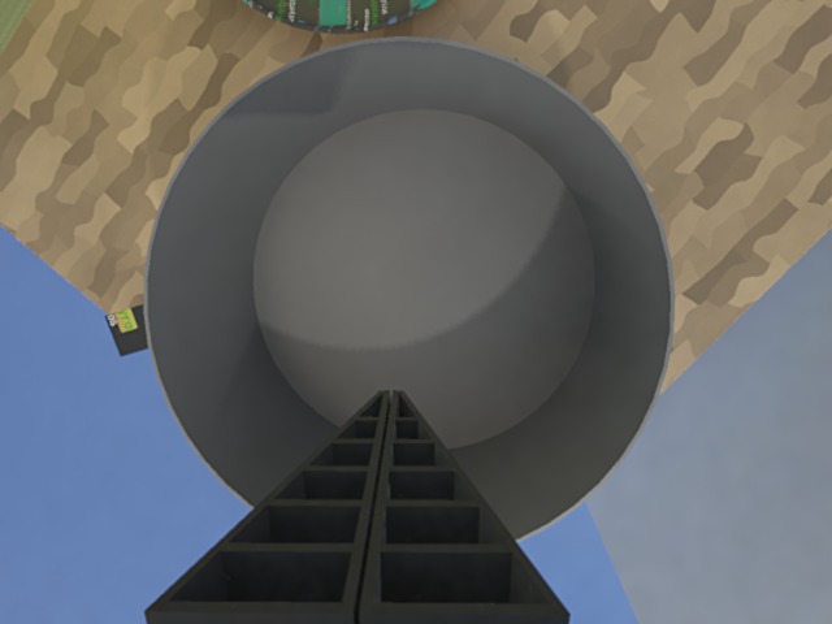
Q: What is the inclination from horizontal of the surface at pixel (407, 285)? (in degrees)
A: 0°.
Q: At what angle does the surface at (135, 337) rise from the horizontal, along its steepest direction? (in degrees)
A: 0°.
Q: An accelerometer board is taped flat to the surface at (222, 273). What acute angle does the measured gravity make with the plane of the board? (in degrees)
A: 2°.
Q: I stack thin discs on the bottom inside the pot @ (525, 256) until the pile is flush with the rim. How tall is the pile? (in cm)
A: 12.9 centimeters.
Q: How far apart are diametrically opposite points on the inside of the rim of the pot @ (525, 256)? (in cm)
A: 25.3 centimeters.
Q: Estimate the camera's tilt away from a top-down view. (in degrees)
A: 11°.
